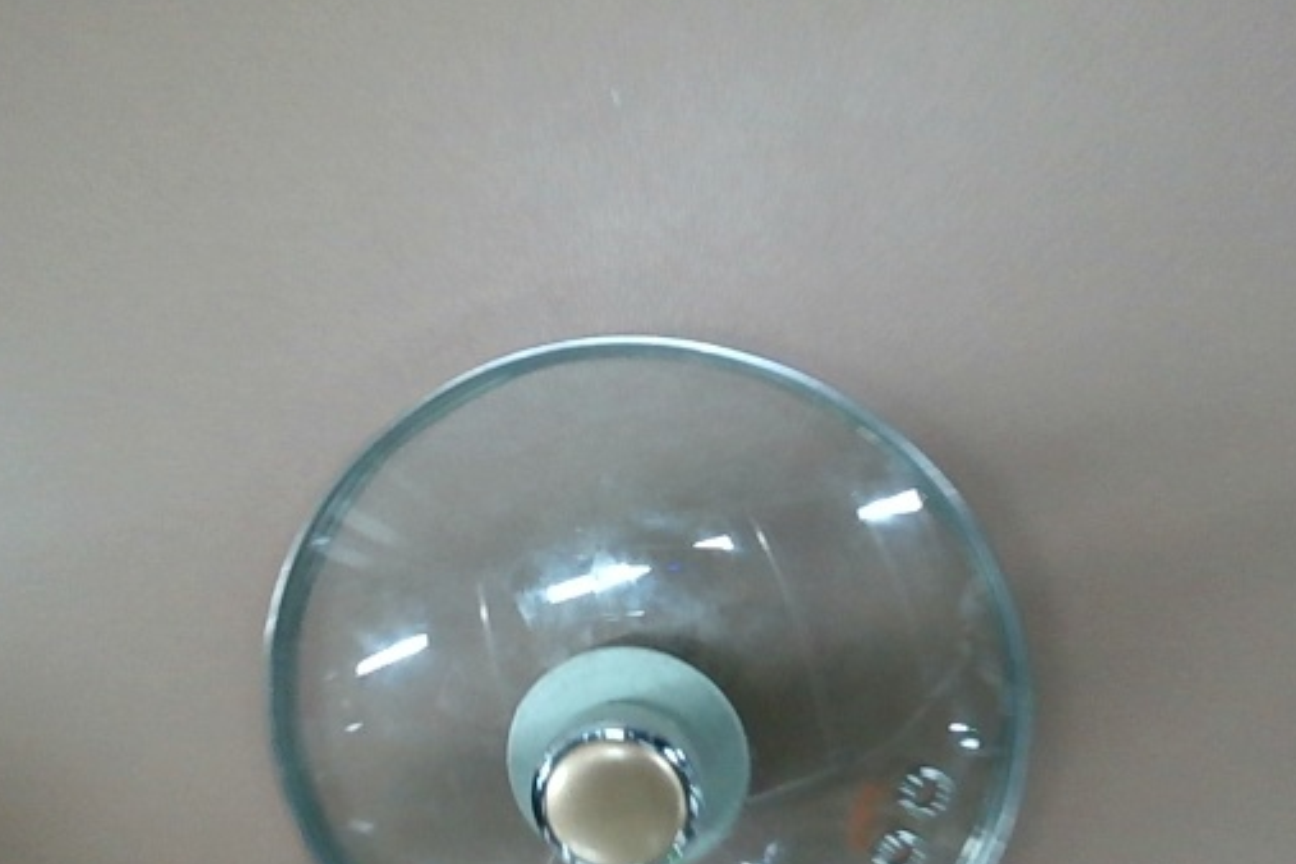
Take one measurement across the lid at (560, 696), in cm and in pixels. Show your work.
Actual size ≈ 23.6 cm
Edge pixels: (272, 696), (1026, 696)
Apparent size = 1026 - 272 = 754 px
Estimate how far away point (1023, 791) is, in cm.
30.7
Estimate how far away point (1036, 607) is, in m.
0.293
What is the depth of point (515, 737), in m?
0.283
